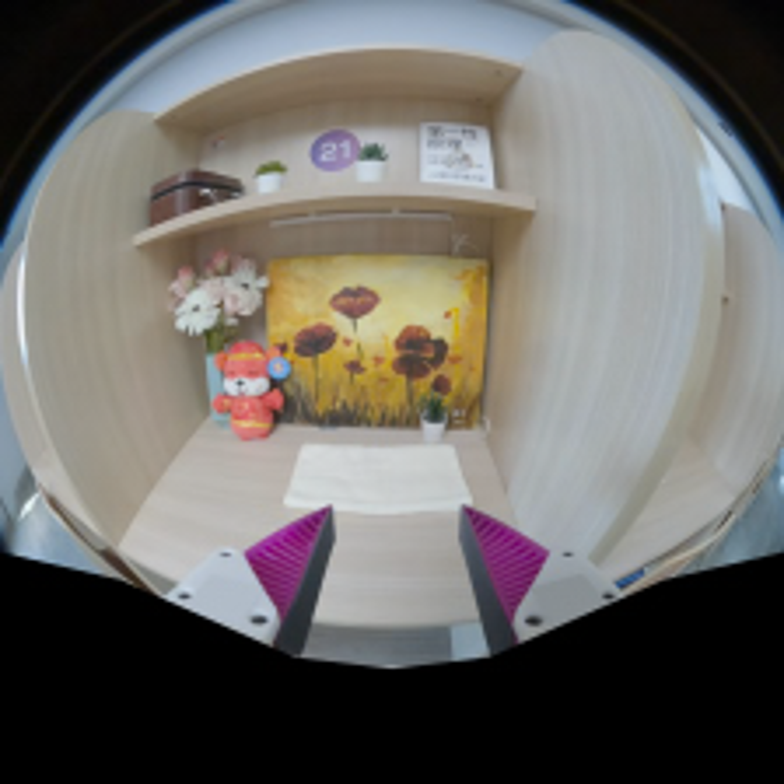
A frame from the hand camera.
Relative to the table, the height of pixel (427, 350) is 18.6 centimetres.
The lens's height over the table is 41.9 centimetres.
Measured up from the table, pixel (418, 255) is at 38.7 centimetres.
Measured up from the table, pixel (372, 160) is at 56.7 centimetres.
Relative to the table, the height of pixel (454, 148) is 63.8 centimetres.
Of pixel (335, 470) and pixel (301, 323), pixel (301, 323) is higher.
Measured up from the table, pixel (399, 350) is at 18.5 centimetres.
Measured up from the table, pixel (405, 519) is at 0.0 centimetres.
